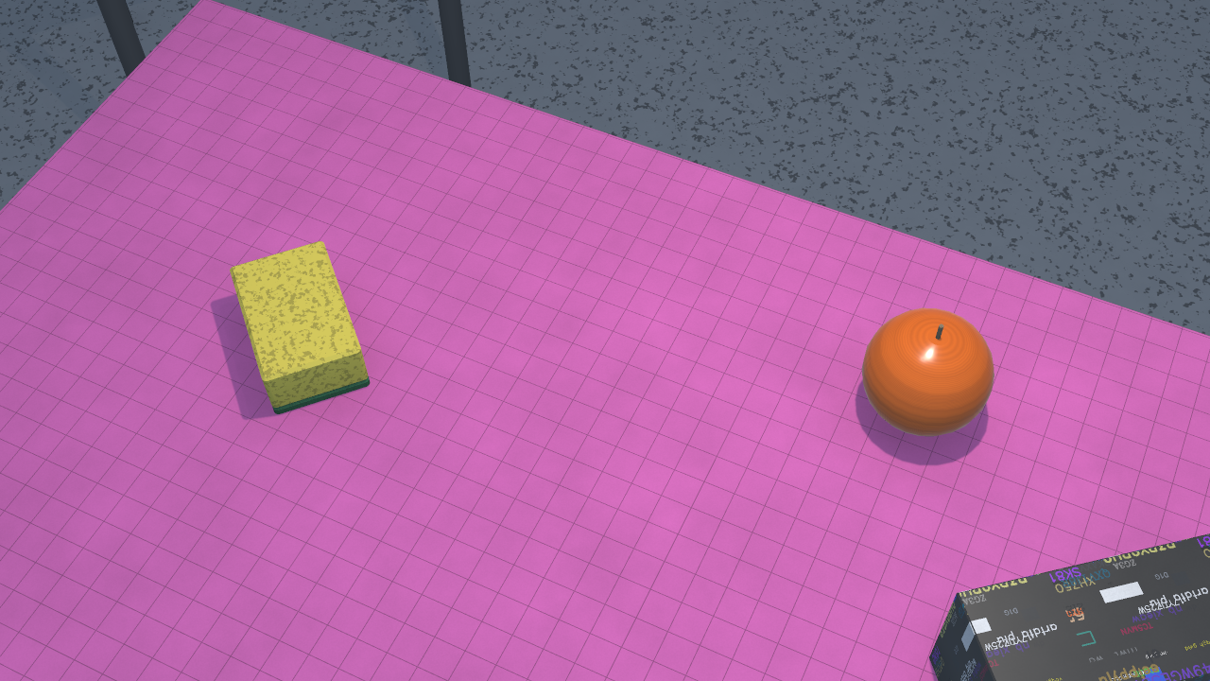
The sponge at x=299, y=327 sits 791 mm from the camera.
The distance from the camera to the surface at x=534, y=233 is 877 mm.
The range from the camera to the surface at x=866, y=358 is 769 mm.
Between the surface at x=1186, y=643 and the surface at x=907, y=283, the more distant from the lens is the surface at x=907, y=283.
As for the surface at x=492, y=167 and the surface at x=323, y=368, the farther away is the surface at x=492, y=167.
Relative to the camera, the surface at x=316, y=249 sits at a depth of 824 mm.
